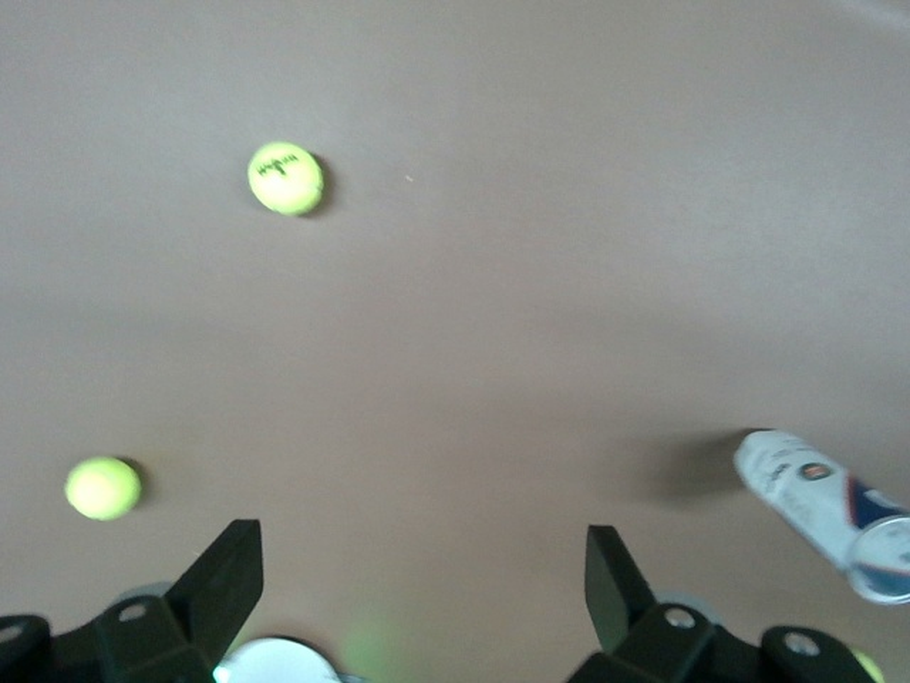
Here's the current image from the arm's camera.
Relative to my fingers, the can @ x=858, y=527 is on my right.
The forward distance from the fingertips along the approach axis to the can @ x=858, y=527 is 27.1 centimetres.
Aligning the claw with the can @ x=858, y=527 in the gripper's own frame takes 33.3 centimetres to the right and 10.8 centimetres down.
